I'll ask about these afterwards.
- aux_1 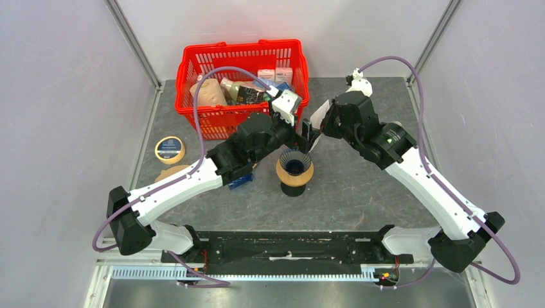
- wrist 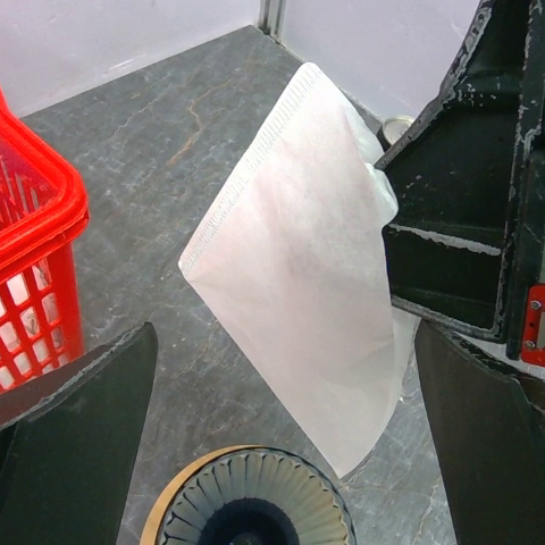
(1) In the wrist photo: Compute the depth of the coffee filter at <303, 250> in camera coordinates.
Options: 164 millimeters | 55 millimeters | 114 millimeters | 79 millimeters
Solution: 164 millimeters
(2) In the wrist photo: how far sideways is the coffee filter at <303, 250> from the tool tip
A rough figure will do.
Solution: Right 6 millimeters
